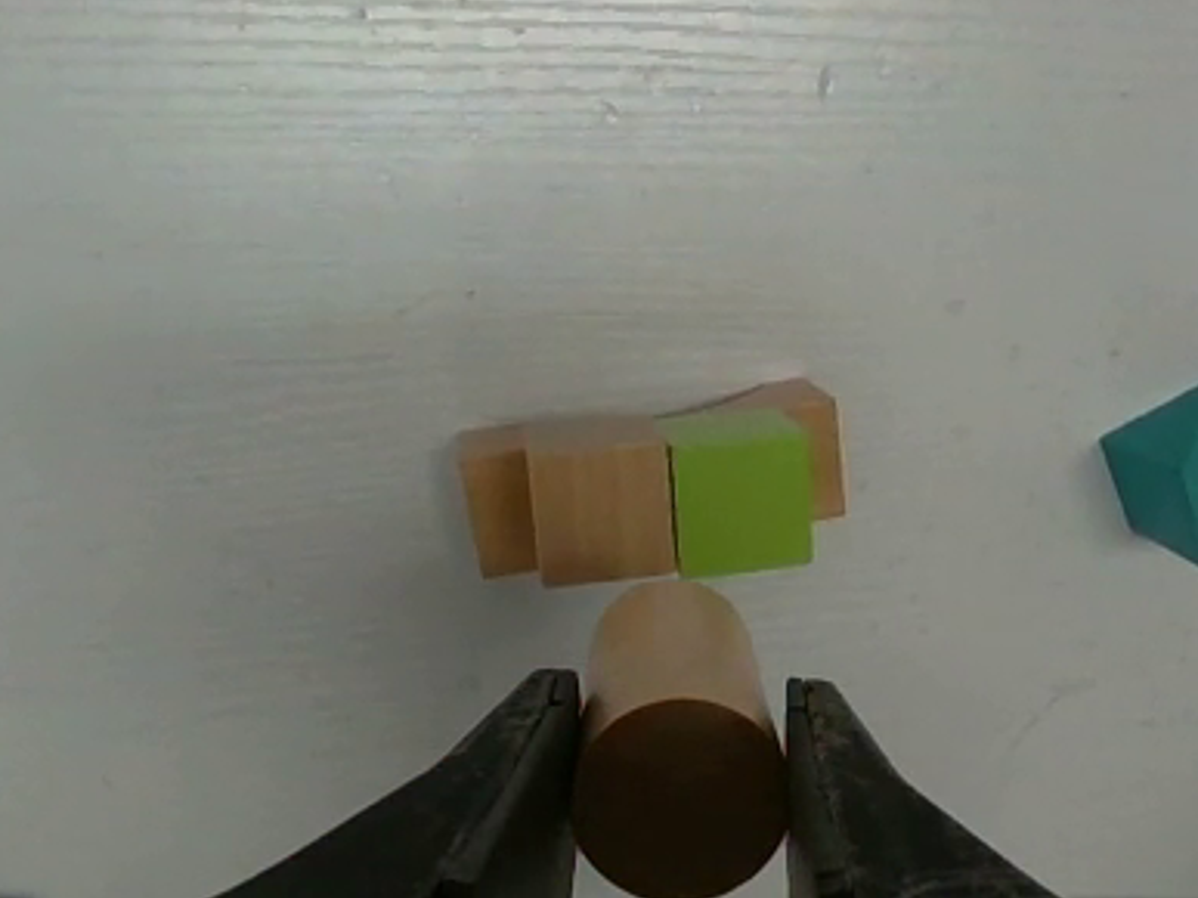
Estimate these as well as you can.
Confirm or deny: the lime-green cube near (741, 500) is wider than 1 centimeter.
yes
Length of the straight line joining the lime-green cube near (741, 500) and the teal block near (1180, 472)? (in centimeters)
10.4 centimeters
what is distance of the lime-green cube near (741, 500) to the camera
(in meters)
0.219 meters
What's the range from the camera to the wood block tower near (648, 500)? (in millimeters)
216 millimeters
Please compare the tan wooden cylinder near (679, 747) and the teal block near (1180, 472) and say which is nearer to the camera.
the tan wooden cylinder
